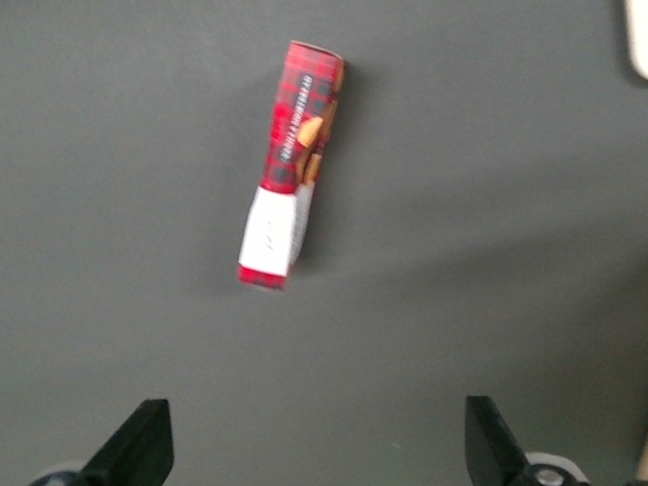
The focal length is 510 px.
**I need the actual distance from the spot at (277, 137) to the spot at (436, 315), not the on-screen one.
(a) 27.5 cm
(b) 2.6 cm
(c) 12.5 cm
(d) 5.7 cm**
(a)

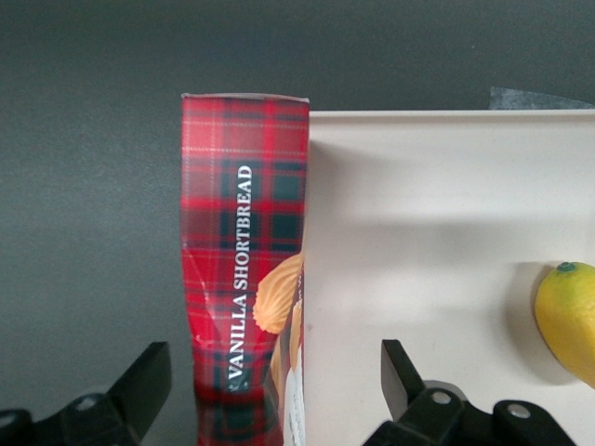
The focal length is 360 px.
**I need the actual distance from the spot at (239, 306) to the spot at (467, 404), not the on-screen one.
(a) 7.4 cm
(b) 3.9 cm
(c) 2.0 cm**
(a)

